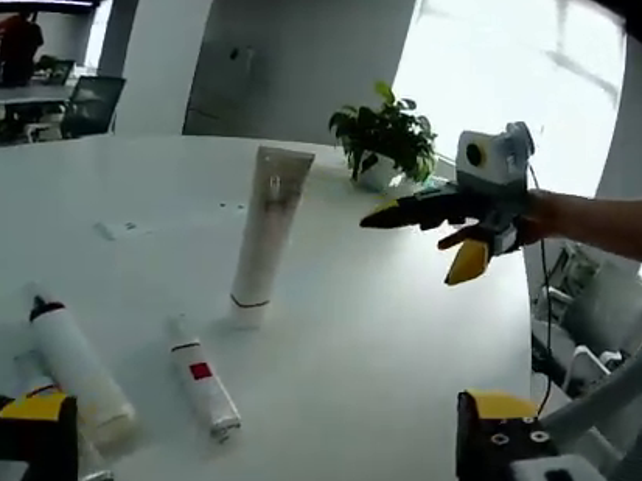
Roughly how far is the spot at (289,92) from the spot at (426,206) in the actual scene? 2871 mm
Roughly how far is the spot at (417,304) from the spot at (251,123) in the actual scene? 3064 mm
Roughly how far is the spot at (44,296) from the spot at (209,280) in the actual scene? 202 mm
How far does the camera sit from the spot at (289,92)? 2855 mm
